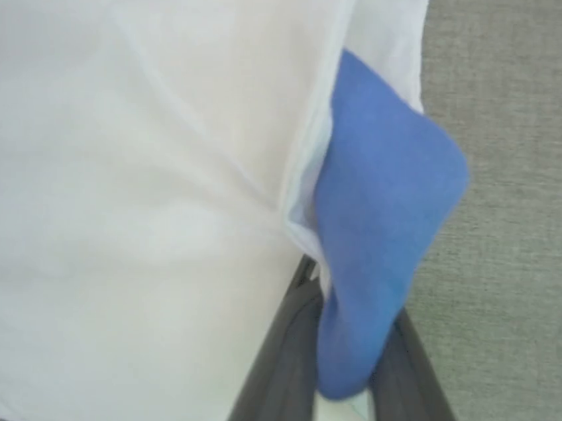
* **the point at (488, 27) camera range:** 0.100 meters
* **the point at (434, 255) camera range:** 0.109 meters
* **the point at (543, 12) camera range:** 0.095 meters
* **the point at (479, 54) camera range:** 0.101 meters
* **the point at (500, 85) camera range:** 0.100 meters
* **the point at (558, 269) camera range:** 0.100 meters
